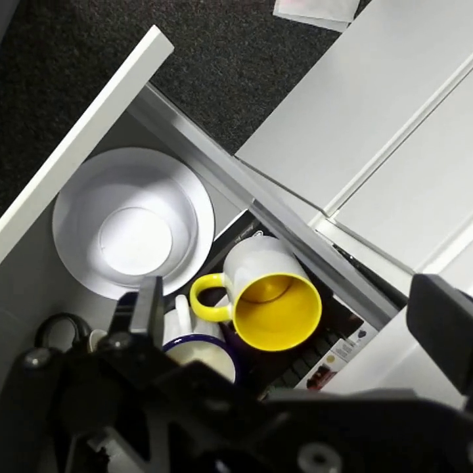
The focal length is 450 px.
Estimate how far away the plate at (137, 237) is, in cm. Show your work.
Actual size ≈ 16.6 cm
Edge pixels: (53, 229), (214, 215)
Apparent size = √((214 − 53)² + (229 − 215)²) = 162 px
Depth = focal length × actual size / apparent size = 450 × 16.6 / 162 = 46.1 cm
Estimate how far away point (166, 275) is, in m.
0.474
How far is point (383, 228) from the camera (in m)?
0.446
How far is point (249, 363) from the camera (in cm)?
53.5
